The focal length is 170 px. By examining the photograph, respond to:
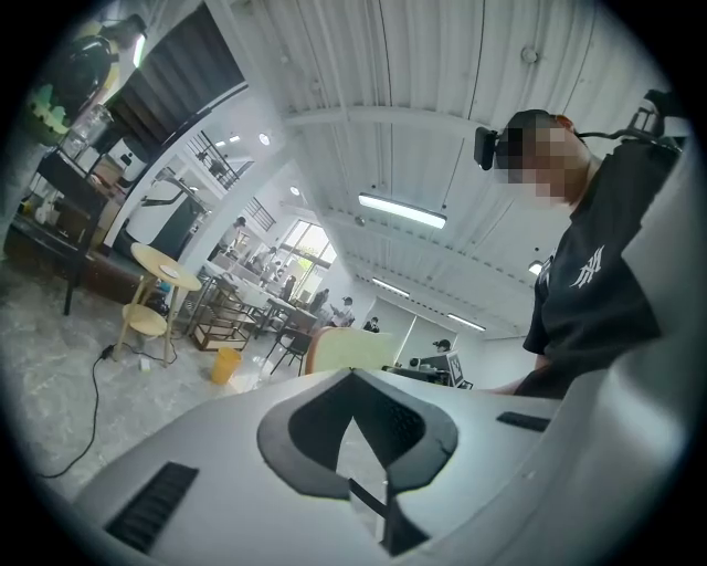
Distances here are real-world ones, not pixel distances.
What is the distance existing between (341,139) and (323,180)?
943 mm

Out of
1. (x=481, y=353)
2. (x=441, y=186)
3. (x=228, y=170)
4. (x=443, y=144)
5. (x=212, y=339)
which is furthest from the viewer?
(x=228, y=170)

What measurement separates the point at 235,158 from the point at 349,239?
700.7 cm

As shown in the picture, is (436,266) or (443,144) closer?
(443,144)

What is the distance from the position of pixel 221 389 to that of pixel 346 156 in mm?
2992

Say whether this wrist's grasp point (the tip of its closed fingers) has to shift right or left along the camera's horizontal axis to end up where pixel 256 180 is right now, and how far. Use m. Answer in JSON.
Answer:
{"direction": "left", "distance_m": 1.165}

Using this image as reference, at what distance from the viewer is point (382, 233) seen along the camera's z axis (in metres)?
2.866

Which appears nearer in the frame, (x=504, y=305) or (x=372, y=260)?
(x=504, y=305)

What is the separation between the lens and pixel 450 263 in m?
2.587

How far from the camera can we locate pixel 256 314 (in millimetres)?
2705

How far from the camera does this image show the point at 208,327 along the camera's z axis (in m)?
1.517

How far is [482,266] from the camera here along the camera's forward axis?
7.768 ft

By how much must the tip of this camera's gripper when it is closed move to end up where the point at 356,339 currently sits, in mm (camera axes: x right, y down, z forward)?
(-4, 26, 112)

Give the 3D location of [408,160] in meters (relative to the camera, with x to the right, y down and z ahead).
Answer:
(0.613, -1.357, 1.584)

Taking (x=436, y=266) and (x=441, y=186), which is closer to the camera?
(x=441, y=186)

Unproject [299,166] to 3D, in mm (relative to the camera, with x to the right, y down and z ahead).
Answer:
(-792, -1719, 2136)

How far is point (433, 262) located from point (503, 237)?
1.482m

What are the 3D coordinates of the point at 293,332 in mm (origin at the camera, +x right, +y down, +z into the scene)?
(-778, 654, 2053)

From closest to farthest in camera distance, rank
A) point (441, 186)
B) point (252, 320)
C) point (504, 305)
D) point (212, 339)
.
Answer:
point (212, 339), point (441, 186), point (252, 320), point (504, 305)

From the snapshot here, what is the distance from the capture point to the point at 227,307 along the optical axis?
175.1 cm

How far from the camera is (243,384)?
141.6 centimetres

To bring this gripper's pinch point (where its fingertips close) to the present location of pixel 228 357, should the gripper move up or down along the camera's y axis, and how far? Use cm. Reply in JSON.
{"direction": "down", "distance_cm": 66.9}

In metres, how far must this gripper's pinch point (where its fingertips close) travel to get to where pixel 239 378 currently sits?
2.073

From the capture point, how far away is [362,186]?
2.289 metres

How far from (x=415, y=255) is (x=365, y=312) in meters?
2.203

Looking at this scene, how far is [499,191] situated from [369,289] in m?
3.965

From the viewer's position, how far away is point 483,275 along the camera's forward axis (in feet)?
7.686
